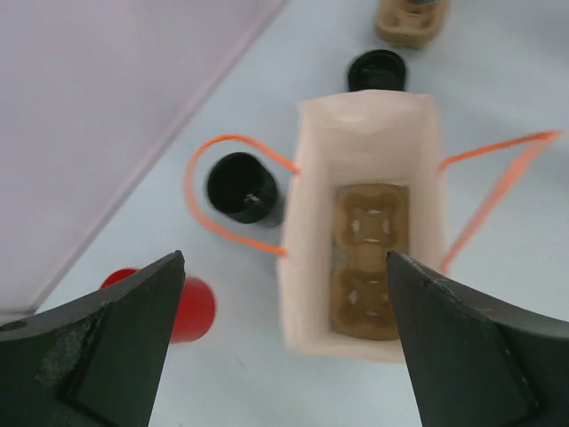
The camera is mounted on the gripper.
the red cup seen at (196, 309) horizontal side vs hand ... left
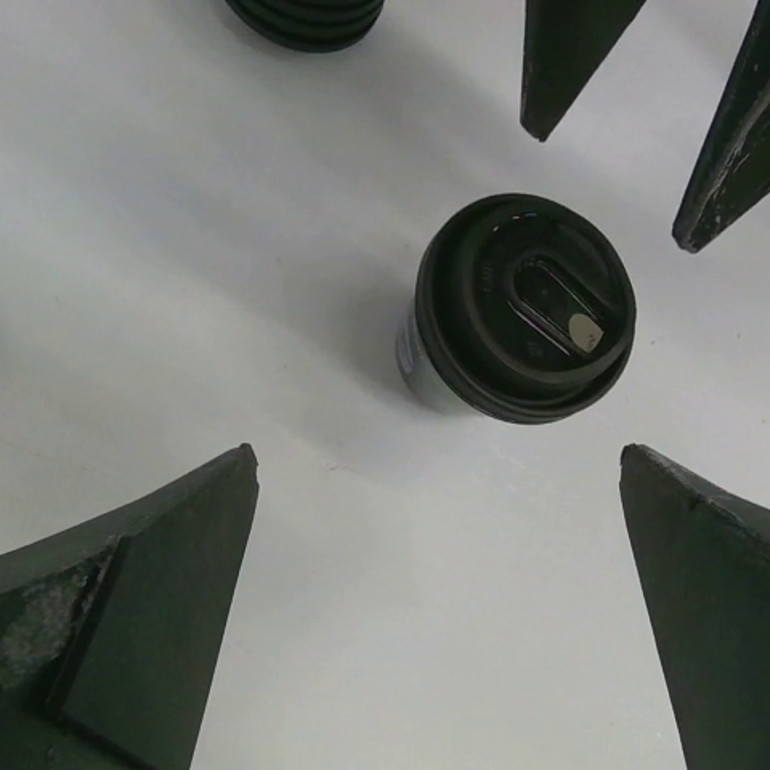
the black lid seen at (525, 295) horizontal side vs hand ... right
